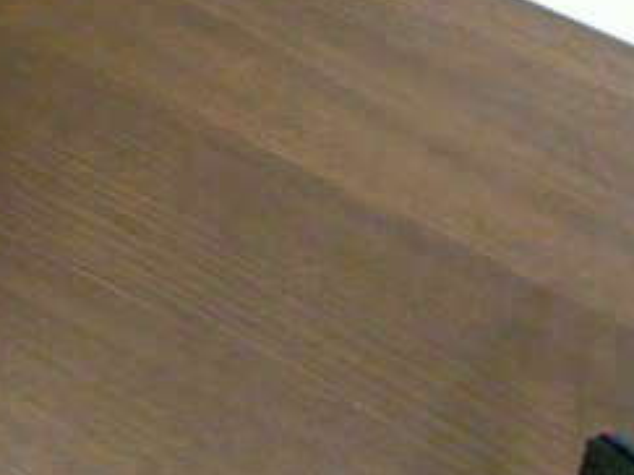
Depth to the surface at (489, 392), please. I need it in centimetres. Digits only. 45.3
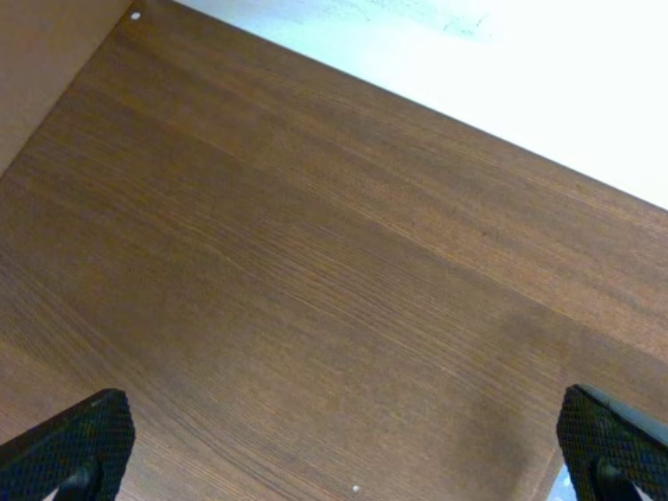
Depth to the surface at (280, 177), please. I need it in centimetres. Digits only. 48.8
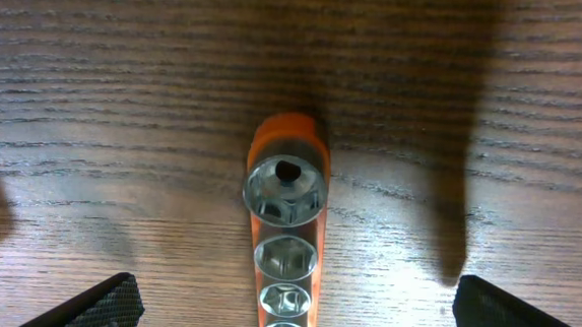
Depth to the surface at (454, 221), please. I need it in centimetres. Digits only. 9.0
